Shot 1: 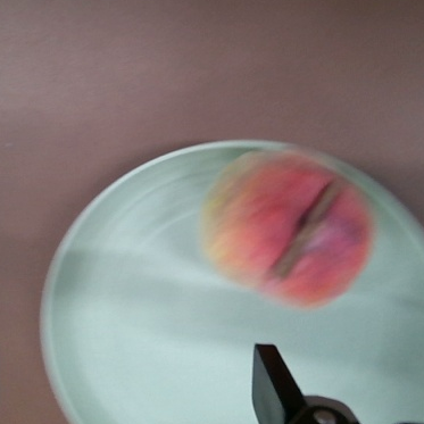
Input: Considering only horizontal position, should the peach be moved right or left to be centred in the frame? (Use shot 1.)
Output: Left
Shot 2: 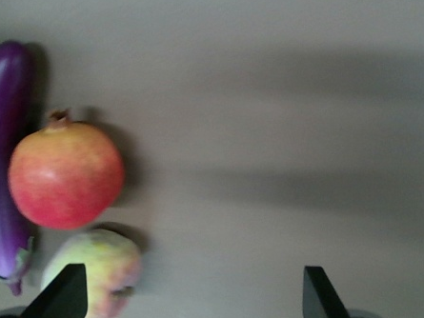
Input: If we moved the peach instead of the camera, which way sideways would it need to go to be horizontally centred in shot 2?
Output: Right
